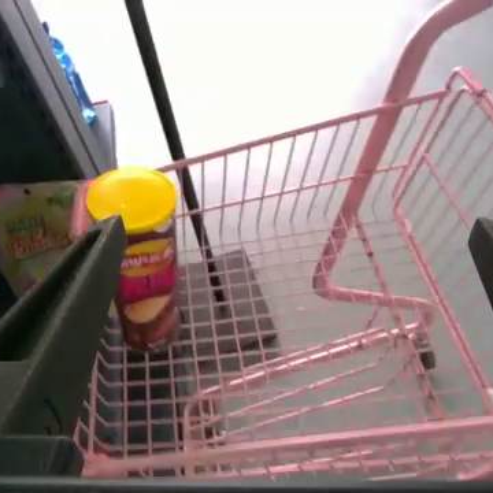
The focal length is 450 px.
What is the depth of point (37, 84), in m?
0.471
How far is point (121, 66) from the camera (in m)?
1.703
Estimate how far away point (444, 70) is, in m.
1.867
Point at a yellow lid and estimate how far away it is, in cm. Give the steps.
Pixel: (133, 192)
Edges: (86, 200), (175, 200)
Size in pixels = 175 - 86 = 89 px
Actual size: about 6.5 cm
Distance = focal length * actual size / size in pixels = 450 * 6.5 / 89 = 32.9 cm
